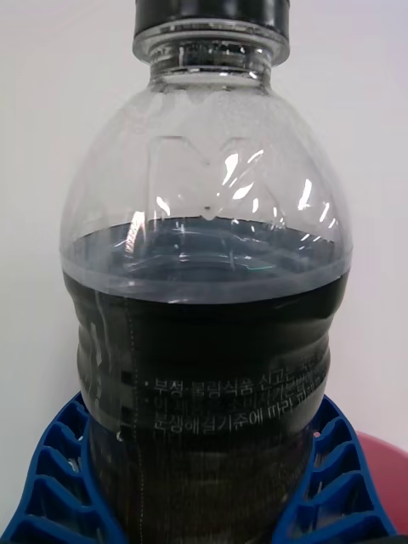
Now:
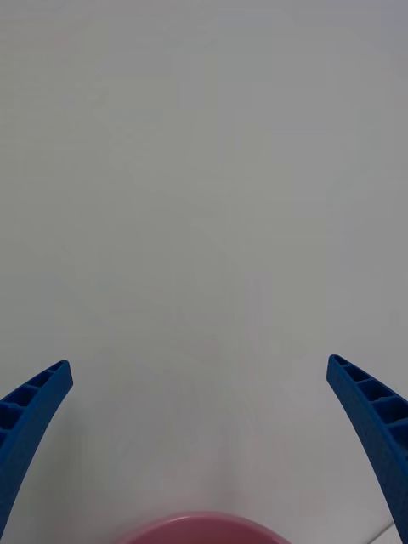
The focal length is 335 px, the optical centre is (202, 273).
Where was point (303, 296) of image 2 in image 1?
out of view
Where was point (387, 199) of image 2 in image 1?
out of view
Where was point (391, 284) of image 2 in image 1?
out of view
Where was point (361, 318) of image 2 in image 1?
out of view
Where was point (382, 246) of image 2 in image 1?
out of view
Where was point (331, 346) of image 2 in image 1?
out of view
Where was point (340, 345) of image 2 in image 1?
out of view
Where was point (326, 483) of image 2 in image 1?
out of view
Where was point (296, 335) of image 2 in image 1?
out of view
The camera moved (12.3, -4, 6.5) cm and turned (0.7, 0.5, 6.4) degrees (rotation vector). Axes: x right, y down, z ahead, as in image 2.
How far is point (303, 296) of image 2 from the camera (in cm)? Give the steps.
In image 1: out of view, so can't triangulate
Depth by eye ≈ 24.6 cm
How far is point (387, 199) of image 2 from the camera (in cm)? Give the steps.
In image 1: out of view, so can't triangulate
Depth by eye ≈ 27.6 cm
